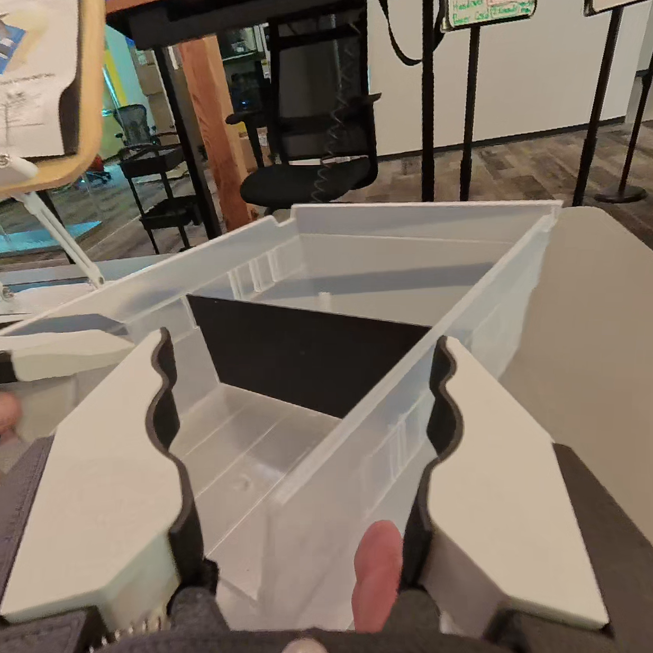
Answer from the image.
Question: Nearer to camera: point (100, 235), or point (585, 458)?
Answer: point (585, 458)

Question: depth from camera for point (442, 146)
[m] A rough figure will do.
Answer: 4.4 metres

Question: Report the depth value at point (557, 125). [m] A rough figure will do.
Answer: 4.2 metres

